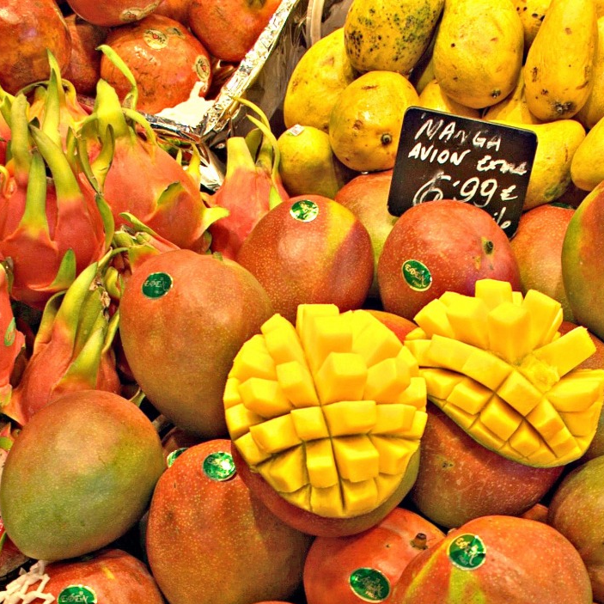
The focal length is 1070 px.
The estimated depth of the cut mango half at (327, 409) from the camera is 21.3 in.
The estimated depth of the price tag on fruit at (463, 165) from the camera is 28.8 in.
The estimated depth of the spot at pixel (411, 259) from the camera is 25.5 in.
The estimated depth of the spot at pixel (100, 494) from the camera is 23.3 in.
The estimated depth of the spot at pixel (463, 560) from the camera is 20.4 in.
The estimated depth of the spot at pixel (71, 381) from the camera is 25.8 in.
